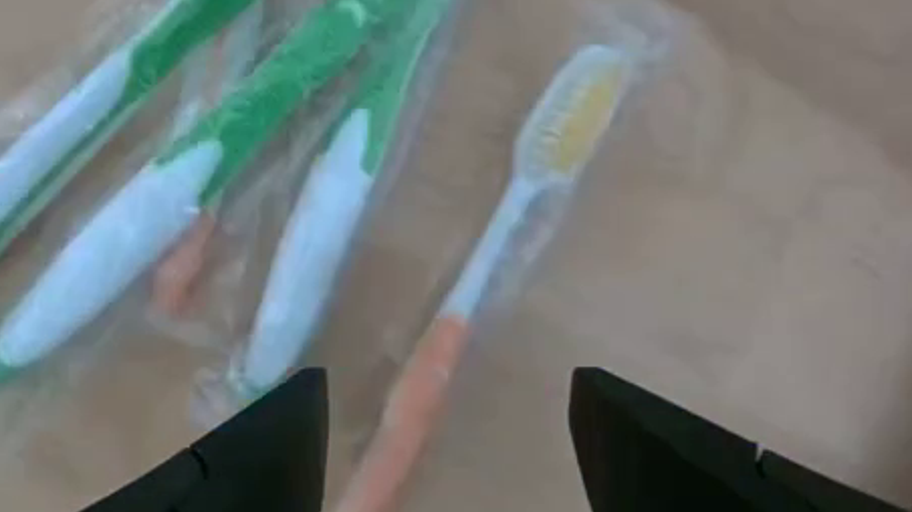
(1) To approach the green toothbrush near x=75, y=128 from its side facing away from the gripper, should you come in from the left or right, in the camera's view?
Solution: Left.
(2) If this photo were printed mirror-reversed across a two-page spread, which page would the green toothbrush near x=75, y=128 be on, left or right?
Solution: Right.
